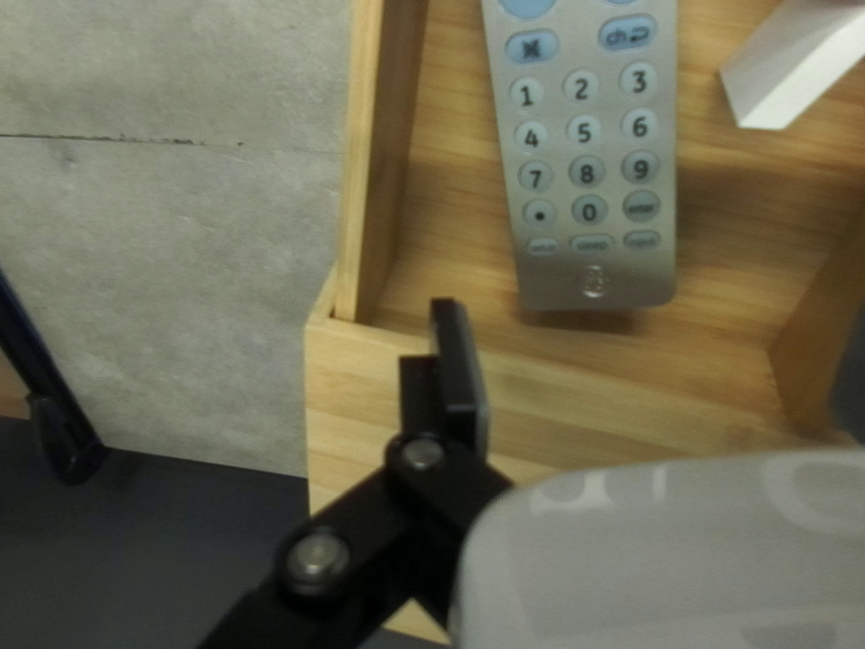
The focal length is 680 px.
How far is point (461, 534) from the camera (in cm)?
9.0
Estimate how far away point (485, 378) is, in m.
0.203
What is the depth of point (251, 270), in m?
0.426
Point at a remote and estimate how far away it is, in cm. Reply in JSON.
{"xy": [581, 18], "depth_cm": 17.7}
